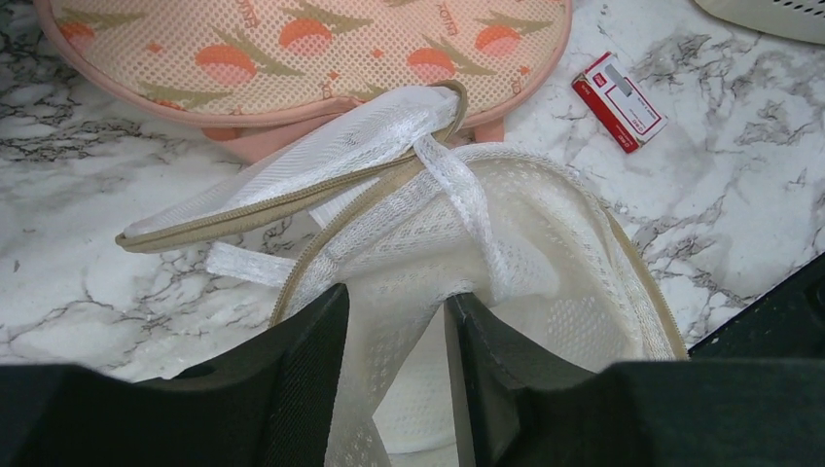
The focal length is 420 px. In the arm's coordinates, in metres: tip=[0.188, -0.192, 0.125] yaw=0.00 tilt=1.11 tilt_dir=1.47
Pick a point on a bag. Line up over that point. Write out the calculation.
Bag: at (247, 68)
Where the gripper would land: (395, 291)
Gap right in the picture ≈ -0.071 m
Gap up in the picture ≈ 0.125 m
Picture right, in the arm's axes = (cos(yaw), sin(yaw)) = (cos(0.00), sin(0.00)) = (1.000, 0.000)
Picture up, in the arm's axes = (-sin(yaw), cos(yaw)) = (0.000, 1.000)
Move = gap right × picture right + gap up × picture up = -0.071 × (1.000, 0.000) + 0.125 × (0.000, 1.000) = (-0.071, 0.125) m
Goal = tip + move = (0.188, -0.192) + (-0.071, 0.125) = (0.117, -0.067) m
Distance to move = √((-0.071)² + 0.125²) = 0.144 m
Lined up already (within 0.02 m)? 0.144 ≥ 0.02, so no
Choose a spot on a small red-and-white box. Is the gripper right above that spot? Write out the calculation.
Small red-and-white box: at (605, 87)
Where the gripper would land: (395, 291)
Gap right in the picture ≈ 0.174 m
Gap up in the picture ≈ 0.165 m
Picture right, in the arm's axes = (cos(yaw), sin(yaw)) = (cos(0.00), sin(0.00)) = (1.000, 0.000)
Picture up, in the arm's axes = (-sin(yaw), cos(yaw)) = (0.000, 1.000)
Move = gap right × picture right + gap up × picture up = 0.174 × (1.000, 0.000) + 0.165 × (0.000, 1.000) = (0.174, 0.165) m
Goal = tip + move = (0.188, -0.192) + (0.174, 0.165) = (0.362, -0.027) m
Distance to move = √(0.174² + 0.165²) = 0.240 m
Lined up (within 0.02 m)? 0.240 ≥ 0.02, so no
